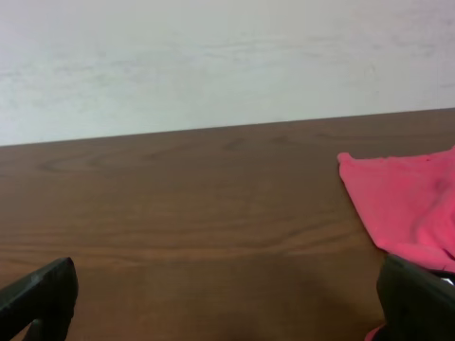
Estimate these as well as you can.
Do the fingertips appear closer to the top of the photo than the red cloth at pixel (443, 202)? no
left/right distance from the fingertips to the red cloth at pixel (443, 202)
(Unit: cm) right: 26.2
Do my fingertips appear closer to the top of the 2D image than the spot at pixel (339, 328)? yes
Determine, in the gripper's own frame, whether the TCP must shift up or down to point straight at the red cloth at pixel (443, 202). down
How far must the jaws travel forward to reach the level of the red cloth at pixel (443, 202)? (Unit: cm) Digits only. 24.8
